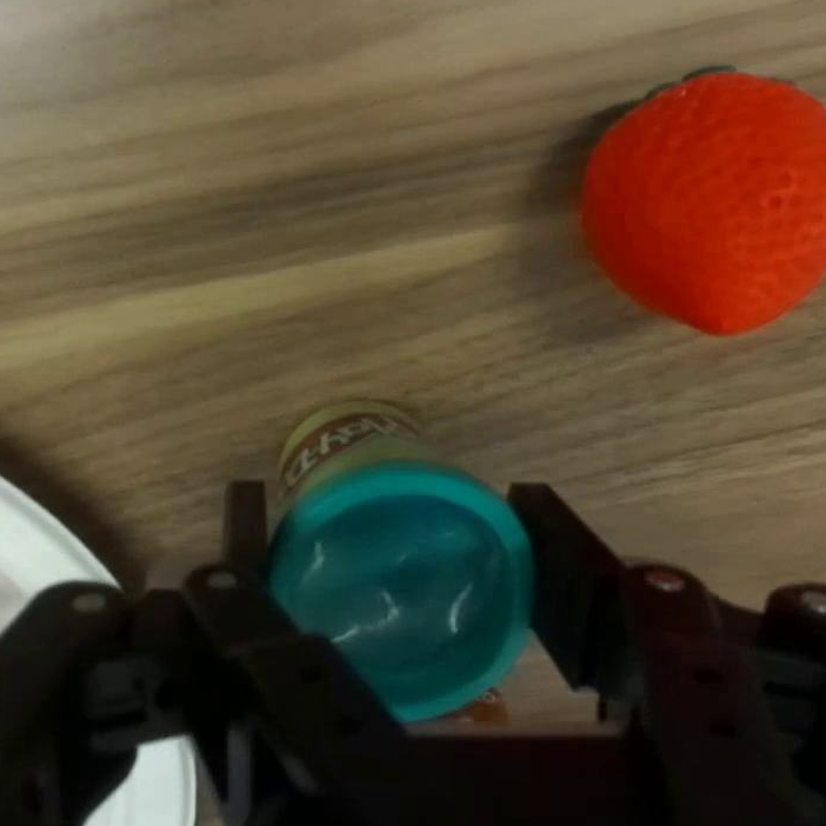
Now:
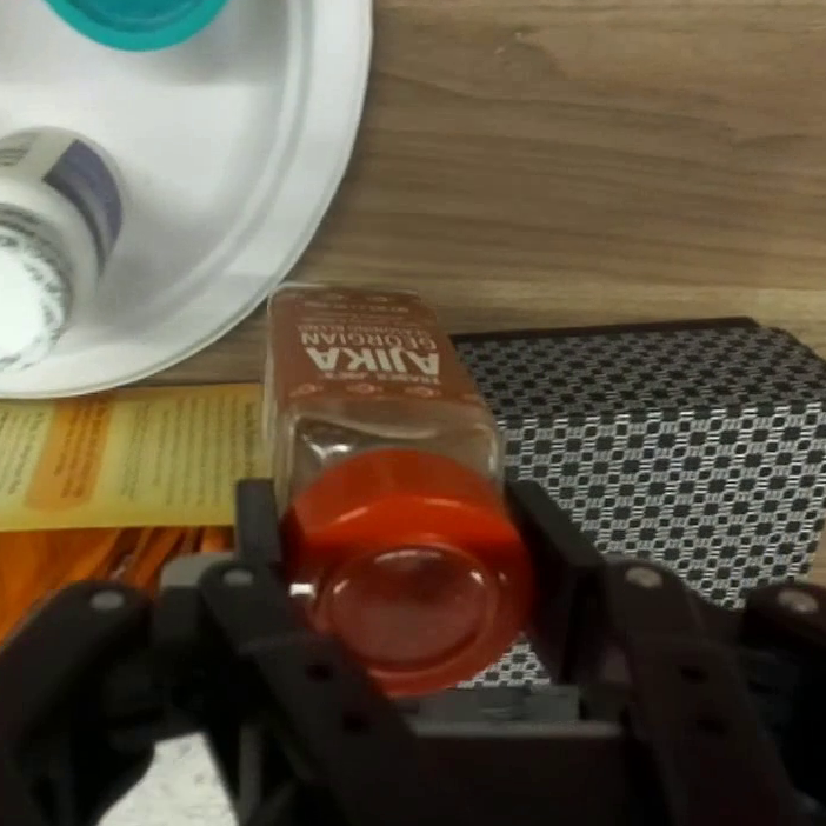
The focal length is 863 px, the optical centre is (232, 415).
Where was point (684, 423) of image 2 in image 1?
out of view
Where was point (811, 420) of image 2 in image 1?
out of view
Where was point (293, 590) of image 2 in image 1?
moved
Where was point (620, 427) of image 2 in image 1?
out of view
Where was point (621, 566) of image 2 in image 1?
on the gripper
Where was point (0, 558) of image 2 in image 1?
out of view
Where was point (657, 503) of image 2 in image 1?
out of view
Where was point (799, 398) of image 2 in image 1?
out of view
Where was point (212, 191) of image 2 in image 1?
hidden
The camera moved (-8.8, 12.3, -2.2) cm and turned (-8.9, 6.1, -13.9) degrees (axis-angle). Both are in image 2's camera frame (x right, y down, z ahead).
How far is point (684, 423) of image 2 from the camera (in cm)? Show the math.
Same point in image 1: out of view, so can't triangulate
Depth by eye ≈ 24.5 cm
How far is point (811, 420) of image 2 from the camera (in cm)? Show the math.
Same point in image 1: out of view, so can't triangulate
Depth by eye ≈ 24.5 cm
